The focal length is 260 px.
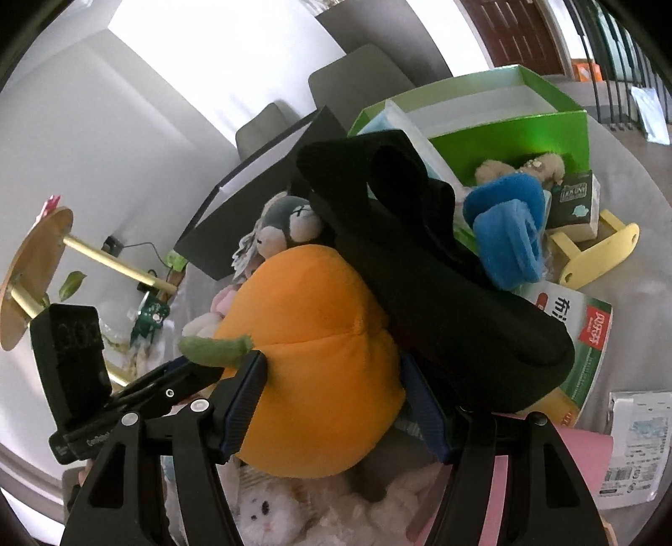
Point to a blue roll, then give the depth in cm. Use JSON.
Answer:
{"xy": [507, 227], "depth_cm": 9.6}

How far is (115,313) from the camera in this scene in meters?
0.757

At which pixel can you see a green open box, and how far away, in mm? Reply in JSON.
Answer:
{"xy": [503, 126], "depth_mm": 144}

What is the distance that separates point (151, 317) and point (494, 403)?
0.745 metres

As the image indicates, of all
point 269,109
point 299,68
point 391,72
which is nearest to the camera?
point 391,72

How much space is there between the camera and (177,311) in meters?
0.536

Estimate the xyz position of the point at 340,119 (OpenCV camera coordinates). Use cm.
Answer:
(3.5, -73.4, 97.3)

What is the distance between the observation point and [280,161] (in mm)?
240

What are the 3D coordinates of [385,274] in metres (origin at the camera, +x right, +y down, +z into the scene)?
(0.021, -0.005, 0.103)

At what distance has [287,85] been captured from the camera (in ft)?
3.230

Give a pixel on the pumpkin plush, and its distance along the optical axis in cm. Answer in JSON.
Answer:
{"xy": [311, 357], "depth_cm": 10.8}

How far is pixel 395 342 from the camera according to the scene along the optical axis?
0.389 ft

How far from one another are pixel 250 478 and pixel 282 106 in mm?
1436

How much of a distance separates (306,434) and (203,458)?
0.195ft

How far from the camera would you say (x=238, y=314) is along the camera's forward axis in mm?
133

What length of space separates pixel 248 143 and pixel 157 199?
0.567 m

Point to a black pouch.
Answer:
[440,269]

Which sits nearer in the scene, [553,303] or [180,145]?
[553,303]

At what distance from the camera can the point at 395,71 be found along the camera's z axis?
763 mm

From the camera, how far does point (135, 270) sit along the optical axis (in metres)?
0.571

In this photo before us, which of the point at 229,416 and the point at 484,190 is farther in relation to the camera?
the point at 484,190
